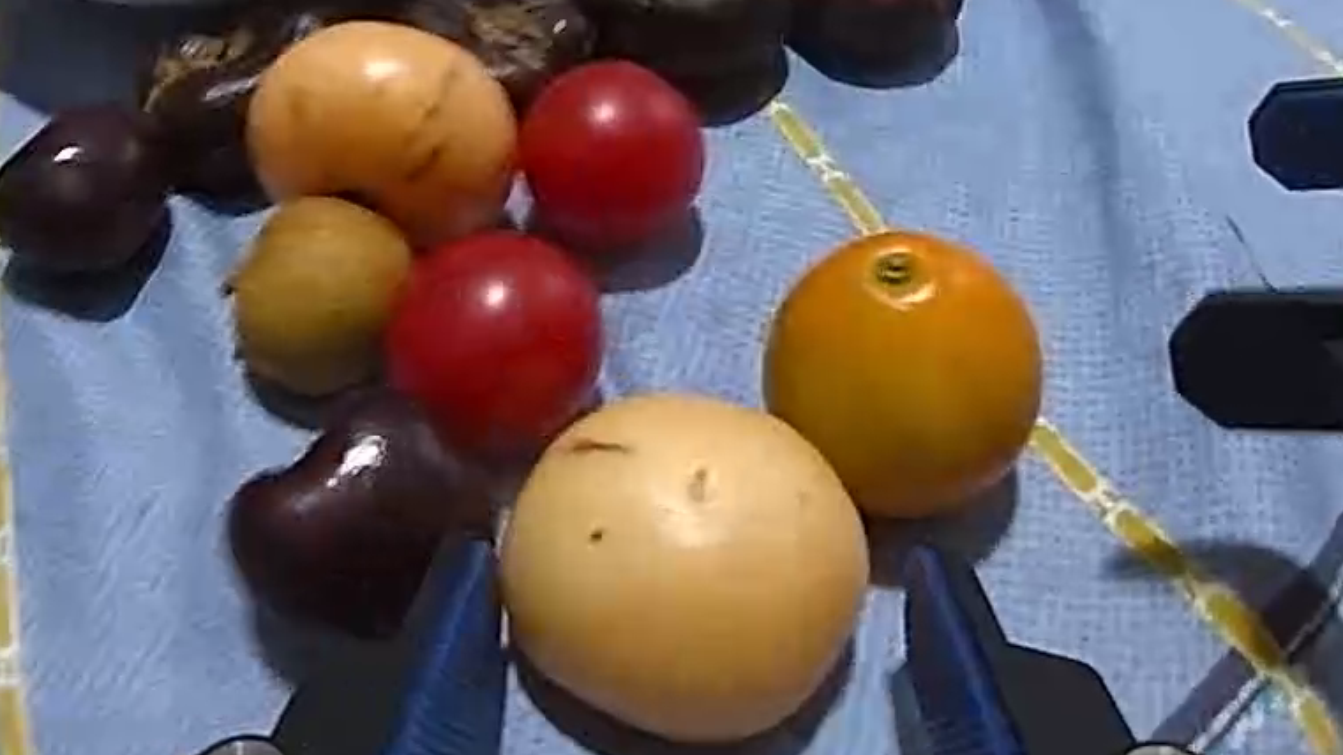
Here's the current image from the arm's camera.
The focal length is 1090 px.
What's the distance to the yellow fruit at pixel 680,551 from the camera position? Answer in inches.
4.4 in or so.

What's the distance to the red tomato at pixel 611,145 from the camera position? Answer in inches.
6.6 in or so.

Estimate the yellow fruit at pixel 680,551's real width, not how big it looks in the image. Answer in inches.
1.6 in

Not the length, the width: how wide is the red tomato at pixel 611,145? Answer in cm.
Roughly 2.9 cm.

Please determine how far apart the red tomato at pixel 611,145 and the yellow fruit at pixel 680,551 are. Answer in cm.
They're about 7.6 cm apart.

